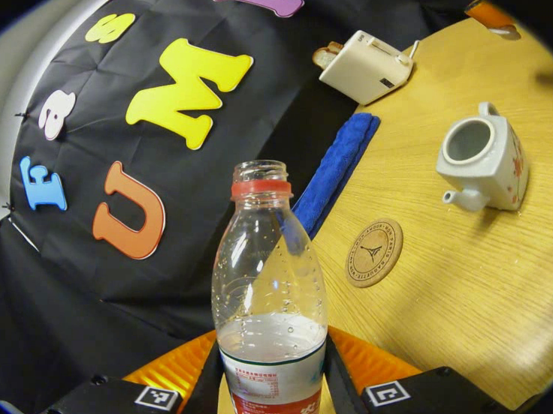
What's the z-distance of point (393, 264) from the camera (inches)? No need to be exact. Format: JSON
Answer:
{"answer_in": 9}
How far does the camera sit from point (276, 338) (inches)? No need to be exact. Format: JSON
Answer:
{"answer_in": 3}
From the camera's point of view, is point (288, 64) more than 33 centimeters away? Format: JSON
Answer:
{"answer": true}
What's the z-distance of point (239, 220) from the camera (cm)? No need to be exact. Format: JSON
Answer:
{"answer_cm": 10}
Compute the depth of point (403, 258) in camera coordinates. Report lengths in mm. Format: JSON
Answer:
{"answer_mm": 215}
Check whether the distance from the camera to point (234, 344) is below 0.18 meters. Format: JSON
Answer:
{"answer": true}
